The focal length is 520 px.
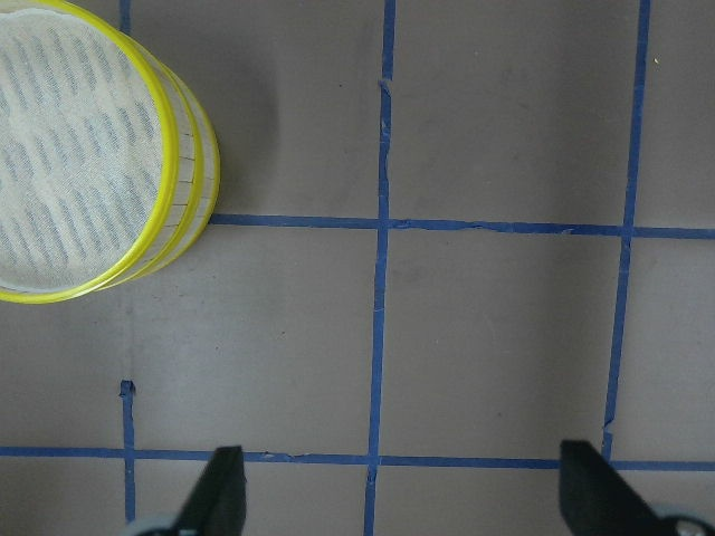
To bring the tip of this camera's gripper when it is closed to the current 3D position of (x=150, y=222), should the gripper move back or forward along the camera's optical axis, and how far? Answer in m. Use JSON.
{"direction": "forward", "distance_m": 0.211}

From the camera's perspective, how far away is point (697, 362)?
51.4 cm

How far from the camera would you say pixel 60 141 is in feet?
1.300

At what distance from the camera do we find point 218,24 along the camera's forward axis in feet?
1.543

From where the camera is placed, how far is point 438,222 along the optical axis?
49.5 cm

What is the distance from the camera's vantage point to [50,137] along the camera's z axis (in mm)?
396

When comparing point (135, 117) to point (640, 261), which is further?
point (640, 261)

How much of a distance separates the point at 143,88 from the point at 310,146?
0.498ft

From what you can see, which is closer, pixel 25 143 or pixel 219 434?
pixel 25 143

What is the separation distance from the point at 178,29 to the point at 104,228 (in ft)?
0.661

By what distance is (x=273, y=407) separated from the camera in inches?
20.24

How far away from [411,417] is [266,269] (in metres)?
0.206

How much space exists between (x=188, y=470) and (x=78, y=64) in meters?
0.385

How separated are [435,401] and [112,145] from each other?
14.52 inches

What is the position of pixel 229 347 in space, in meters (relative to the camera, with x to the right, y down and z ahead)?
(-0.132, 0.082, 0.506)

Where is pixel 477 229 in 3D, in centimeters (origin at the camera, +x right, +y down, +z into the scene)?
(10.9, -3.4, 49.6)

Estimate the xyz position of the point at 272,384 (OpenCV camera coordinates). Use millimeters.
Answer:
(-91, 119, 511)

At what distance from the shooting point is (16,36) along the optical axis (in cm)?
37.7

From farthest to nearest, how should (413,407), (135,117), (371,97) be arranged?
(413,407)
(371,97)
(135,117)

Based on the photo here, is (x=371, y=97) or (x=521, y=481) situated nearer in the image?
(x=371, y=97)

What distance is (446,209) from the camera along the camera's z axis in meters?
0.493

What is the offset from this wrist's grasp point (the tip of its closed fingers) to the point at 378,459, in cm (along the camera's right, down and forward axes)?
(0.3, 13.7, 36.2)

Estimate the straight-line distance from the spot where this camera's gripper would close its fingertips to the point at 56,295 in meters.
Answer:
0.313

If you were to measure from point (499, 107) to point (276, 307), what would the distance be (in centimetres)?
28.5

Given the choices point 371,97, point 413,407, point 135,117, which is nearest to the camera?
point 135,117

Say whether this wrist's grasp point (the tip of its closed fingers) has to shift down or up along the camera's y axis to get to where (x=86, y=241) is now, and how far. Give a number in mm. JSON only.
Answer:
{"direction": "up", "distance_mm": 78}

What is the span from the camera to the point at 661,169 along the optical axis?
1.612 ft
